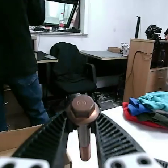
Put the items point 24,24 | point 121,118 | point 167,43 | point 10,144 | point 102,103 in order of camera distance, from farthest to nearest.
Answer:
1. point 102,103
2. point 167,43
3. point 24,24
4. point 121,118
5. point 10,144

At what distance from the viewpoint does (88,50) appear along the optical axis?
261.1 cm

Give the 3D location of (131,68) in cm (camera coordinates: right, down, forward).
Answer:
(60.3, -19.3, 203.4)

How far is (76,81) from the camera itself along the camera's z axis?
2048 millimetres

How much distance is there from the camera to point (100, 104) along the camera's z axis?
2.34 m

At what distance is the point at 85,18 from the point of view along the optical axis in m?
2.39

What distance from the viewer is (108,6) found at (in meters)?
2.52

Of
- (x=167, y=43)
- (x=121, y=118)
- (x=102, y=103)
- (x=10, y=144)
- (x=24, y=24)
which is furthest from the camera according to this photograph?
(x=102, y=103)

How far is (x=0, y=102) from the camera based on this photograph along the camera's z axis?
935mm

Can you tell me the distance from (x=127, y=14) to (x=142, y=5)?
32.2 centimetres

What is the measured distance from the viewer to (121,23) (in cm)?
272.1

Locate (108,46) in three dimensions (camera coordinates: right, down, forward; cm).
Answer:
(42.0, -64.0, 275.0)

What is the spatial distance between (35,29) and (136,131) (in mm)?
2050

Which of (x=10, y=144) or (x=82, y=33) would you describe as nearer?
(x=10, y=144)

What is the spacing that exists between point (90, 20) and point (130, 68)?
98.8cm

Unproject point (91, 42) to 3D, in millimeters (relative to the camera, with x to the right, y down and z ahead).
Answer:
(112, -661, 2579)

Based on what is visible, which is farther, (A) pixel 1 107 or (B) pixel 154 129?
(A) pixel 1 107

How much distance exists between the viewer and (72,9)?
90.63 inches

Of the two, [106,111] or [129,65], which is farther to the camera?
[129,65]

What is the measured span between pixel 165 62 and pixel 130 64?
0.42 metres

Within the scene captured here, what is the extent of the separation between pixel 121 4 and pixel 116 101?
1.56m

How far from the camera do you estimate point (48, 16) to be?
2201 millimetres

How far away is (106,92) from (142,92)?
0.92 metres
